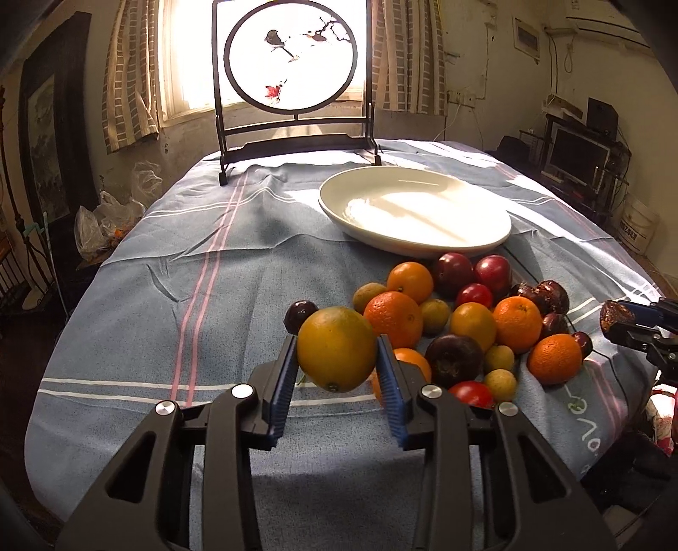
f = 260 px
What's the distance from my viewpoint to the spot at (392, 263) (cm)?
I'd estimate 26.1 cm.
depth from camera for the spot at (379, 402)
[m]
Depth: 0.147 m.
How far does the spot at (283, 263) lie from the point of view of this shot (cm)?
26.1 cm from the camera.
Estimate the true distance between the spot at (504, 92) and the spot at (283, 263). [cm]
approx 175.5 cm
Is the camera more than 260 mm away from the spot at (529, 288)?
No.
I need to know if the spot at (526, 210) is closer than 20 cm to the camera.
No.
